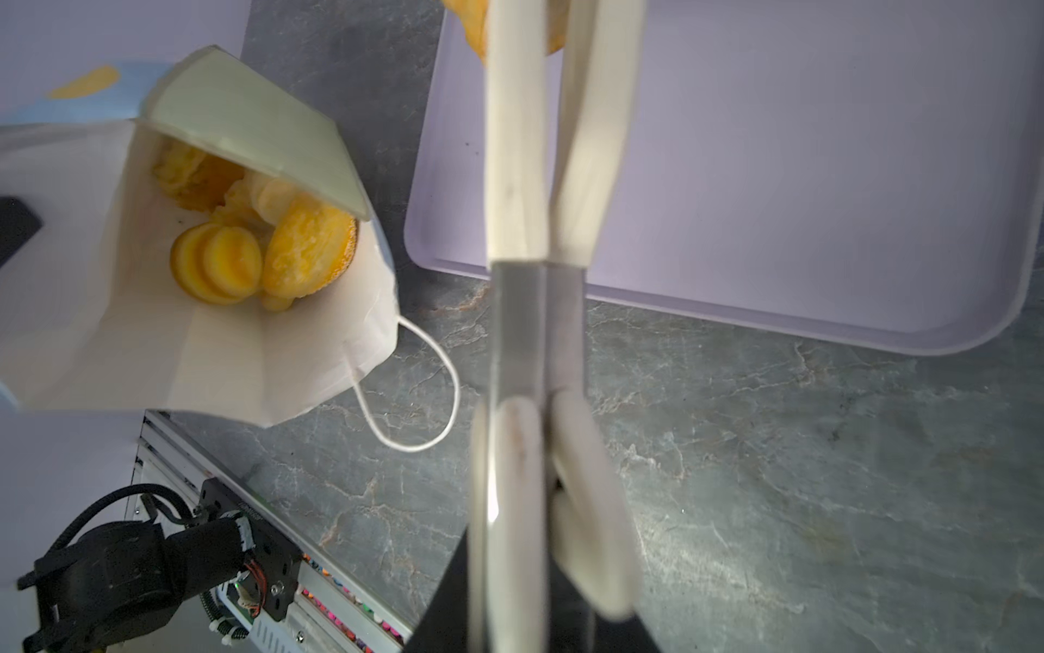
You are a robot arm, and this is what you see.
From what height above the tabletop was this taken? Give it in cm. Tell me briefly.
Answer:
The lens's height over the tabletop is 25.4 centimetres.
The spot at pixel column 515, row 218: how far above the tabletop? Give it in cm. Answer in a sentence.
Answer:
Relative to the tabletop, the height of the spot at pixel column 515, row 218 is 20.1 centimetres.
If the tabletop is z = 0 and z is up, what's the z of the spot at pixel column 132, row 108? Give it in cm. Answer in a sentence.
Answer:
Relative to the tabletop, the height of the spot at pixel column 132, row 108 is 19.3 centimetres.
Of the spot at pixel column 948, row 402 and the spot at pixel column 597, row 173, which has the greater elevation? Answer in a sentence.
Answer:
Of the spot at pixel column 948, row 402 and the spot at pixel column 597, row 173, the spot at pixel column 597, row 173 is higher.
